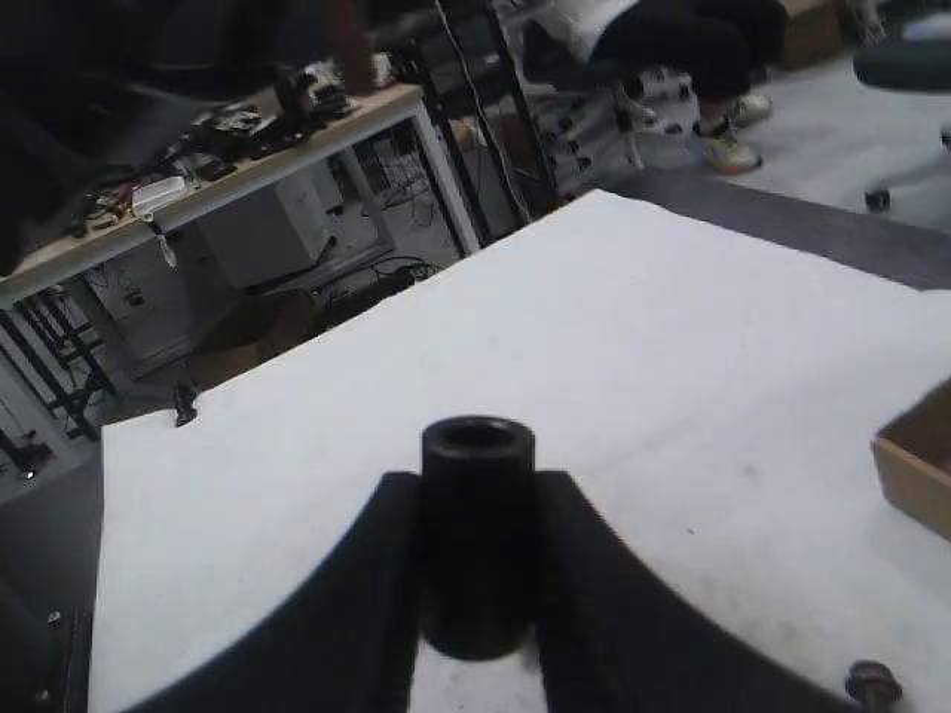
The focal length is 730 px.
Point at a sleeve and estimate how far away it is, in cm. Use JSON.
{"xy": [476, 542], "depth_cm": 10.5}
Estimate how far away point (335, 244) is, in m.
3.329
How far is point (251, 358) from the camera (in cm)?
207.8
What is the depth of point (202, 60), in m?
0.195
